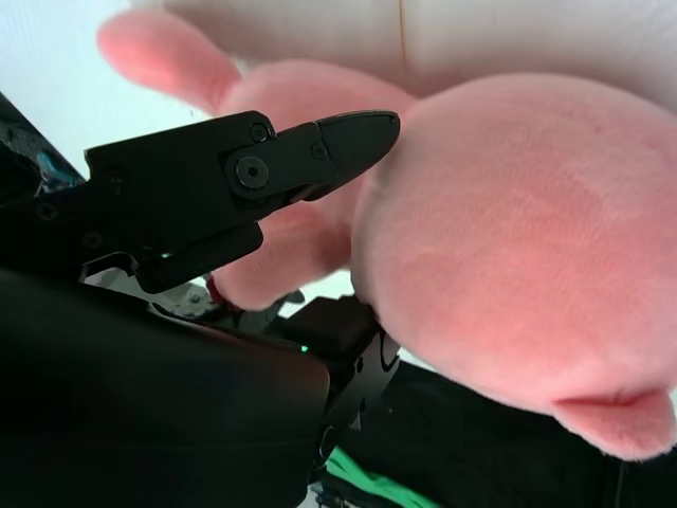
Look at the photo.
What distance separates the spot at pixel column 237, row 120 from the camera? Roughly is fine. Estimated at 83 millimeters.
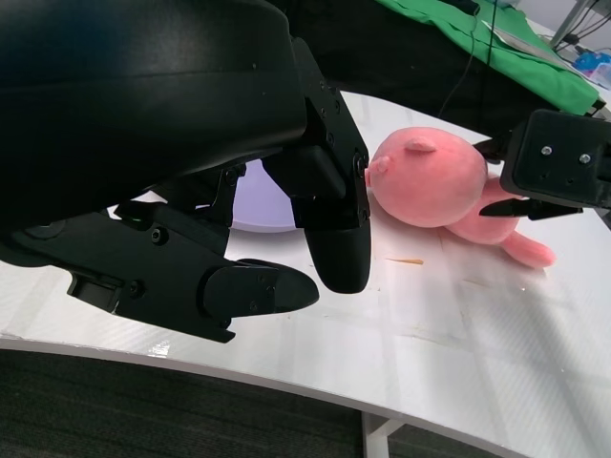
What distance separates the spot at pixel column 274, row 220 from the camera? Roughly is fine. Estimated at 378 millimeters.
